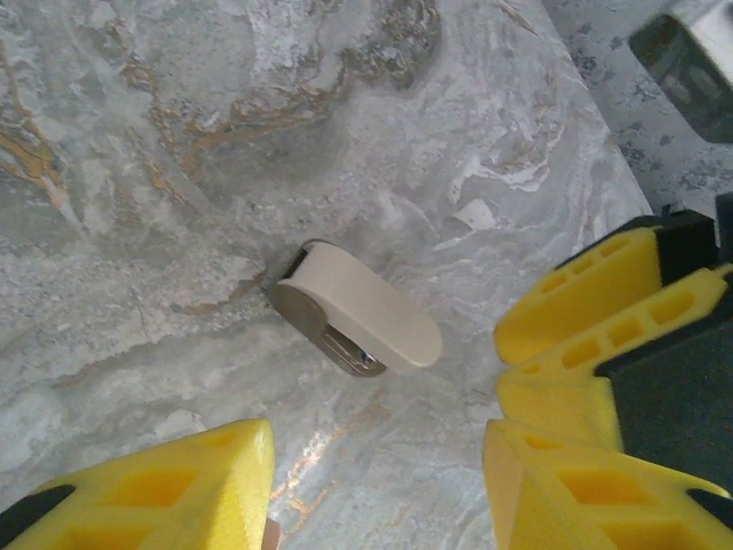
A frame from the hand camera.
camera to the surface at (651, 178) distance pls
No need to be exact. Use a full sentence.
The distance from the camera to the surface at (651, 178) is 50 cm.
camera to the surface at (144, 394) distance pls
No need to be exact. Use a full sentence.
The distance from the camera to the surface at (144, 394) is 15 cm.
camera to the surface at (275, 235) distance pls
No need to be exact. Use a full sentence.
The distance from the camera to the surface at (275, 235) is 19 cm.
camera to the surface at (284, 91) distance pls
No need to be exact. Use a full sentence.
The distance from the camera to the surface at (284, 91) is 20 cm.
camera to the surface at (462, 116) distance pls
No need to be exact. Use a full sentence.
The distance from the camera to the surface at (462, 116) is 28 cm.
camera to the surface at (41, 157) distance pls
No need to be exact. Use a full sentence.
The distance from the camera to the surface at (41, 157) is 14 cm.
